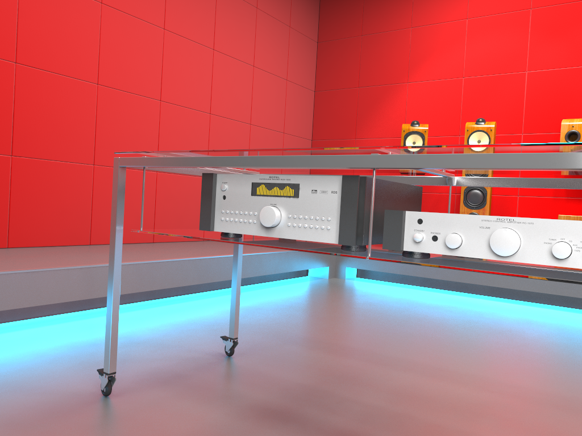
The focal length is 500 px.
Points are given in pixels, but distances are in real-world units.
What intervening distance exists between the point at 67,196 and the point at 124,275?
0.89 meters

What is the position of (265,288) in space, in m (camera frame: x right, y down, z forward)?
(-0.17, 0.48, 3.40)

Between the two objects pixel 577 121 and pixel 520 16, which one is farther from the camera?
pixel 520 16

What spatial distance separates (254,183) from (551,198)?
3480 mm

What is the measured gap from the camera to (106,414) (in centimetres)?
131

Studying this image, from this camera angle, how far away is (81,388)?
147cm

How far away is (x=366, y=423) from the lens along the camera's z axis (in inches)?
52.9

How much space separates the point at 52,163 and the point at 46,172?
63mm

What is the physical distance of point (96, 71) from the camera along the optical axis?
3110 millimetres

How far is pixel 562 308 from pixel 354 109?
259cm

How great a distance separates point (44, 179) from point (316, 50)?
3187 mm

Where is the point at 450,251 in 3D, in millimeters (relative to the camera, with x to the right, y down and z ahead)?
(289, 60, 911)

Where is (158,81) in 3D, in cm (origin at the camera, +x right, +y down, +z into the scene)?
(-92, -95, 351)

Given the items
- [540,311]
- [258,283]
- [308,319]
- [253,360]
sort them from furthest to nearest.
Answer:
[258,283], [540,311], [308,319], [253,360]

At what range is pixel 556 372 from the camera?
190 cm

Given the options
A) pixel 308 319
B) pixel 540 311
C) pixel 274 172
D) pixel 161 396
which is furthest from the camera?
pixel 274 172

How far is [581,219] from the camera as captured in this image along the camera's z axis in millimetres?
3279

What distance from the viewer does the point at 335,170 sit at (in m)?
1.55

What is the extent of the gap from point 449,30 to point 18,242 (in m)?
3.75

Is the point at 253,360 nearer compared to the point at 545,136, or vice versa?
the point at 253,360

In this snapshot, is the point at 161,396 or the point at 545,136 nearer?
the point at 161,396

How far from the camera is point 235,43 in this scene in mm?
4131

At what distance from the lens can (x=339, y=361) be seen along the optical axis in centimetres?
187
